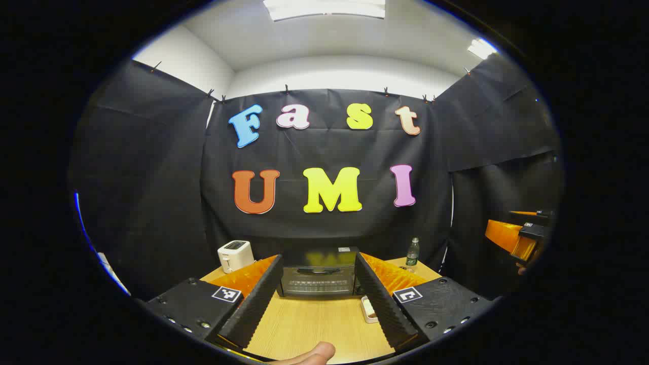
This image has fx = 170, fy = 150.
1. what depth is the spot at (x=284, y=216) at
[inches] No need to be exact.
33 in
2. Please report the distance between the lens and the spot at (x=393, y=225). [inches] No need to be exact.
33 in
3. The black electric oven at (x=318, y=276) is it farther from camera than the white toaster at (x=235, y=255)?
no
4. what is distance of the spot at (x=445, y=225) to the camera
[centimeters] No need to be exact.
80 cm
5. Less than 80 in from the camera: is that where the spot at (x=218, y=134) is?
yes
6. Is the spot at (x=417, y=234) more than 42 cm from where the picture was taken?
yes
